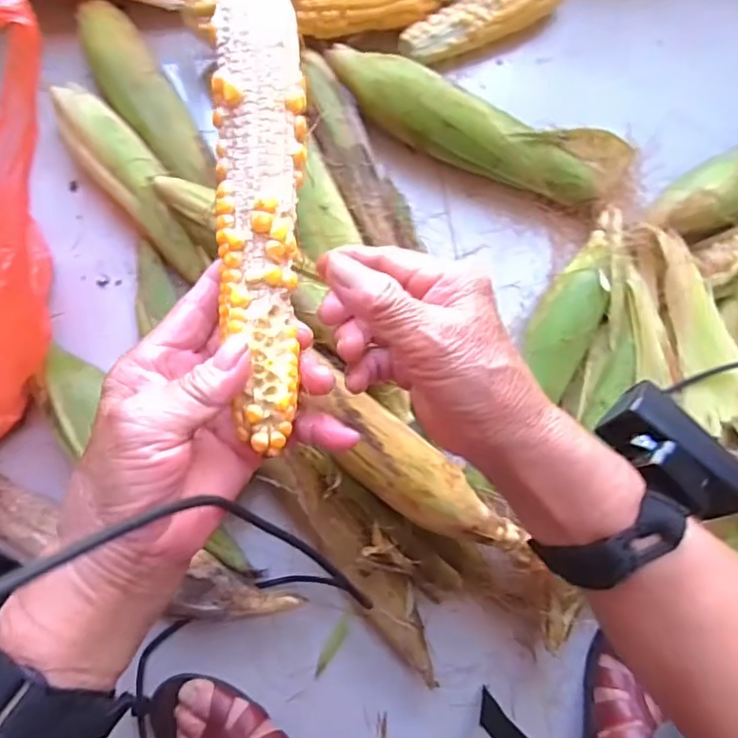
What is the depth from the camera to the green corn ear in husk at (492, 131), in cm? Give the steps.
Edges: (329, 63), (632, 175)
True size parallel to the image plane ~ 26.8 cm
Apparent size = sqrt((632 - 329)**2 + (175 - 63)**2) = 323 px
Focal length ~ 570 px
Depth = focal length * true size / apparent size = 570 * 26.8 / 323 = 47.3 cm
